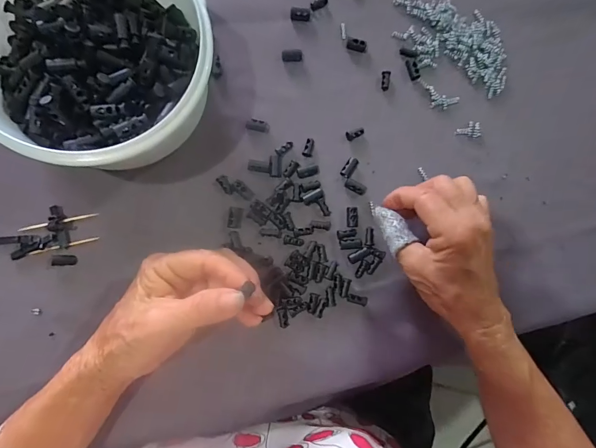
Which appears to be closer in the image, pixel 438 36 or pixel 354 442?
pixel 354 442

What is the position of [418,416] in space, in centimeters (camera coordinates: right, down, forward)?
(14.9, 23.7, 42.7)

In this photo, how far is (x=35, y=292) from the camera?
10.97 inches

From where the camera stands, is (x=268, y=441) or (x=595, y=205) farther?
(x=595, y=205)

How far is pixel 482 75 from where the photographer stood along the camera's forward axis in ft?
1.10

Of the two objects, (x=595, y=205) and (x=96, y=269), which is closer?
(x=96, y=269)

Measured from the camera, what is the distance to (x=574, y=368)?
48.1 cm

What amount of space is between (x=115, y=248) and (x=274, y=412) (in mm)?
196

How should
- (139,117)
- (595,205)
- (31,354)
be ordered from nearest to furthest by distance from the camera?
(139,117) → (31,354) → (595,205)

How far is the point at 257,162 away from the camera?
1.002 ft

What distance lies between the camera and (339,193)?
0.32 meters

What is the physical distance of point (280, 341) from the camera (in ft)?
0.98

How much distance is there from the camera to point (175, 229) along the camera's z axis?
0.30m

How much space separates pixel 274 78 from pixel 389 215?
16.2 centimetres

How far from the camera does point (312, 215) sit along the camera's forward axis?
311 millimetres

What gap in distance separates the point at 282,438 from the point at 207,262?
0.17 metres

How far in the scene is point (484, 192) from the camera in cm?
33.7

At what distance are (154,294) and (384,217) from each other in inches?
7.31

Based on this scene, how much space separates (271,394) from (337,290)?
0.341ft

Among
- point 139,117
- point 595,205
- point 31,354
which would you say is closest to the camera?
point 139,117

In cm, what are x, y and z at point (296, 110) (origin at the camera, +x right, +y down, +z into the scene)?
(-0.2, -10.4, 31.8)

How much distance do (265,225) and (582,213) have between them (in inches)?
11.84

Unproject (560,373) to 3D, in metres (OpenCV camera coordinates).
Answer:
(0.362, 0.206, 0.479)
